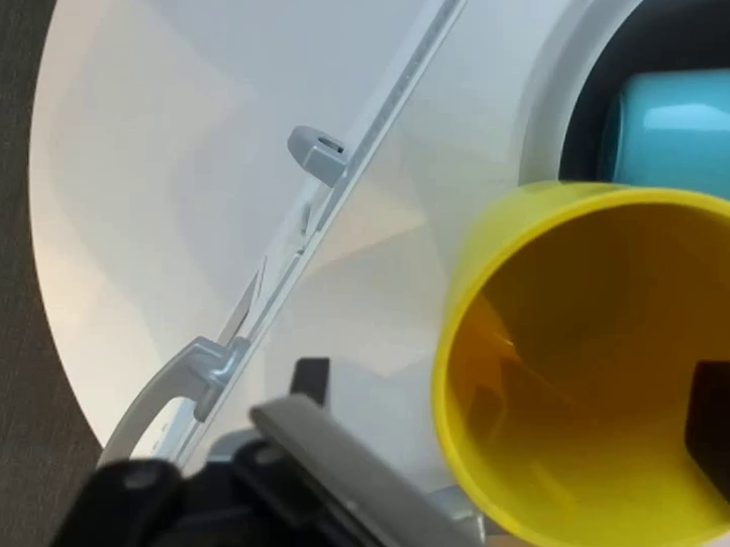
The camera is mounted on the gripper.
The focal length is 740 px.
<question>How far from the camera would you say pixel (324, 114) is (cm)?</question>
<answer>61.6 cm</answer>
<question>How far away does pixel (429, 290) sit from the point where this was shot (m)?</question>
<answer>0.221 m</answer>
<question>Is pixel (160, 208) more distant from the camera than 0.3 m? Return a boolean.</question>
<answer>True</answer>
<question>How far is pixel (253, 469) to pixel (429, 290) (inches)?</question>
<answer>4.7 in</answer>
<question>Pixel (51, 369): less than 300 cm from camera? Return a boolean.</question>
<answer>True</answer>
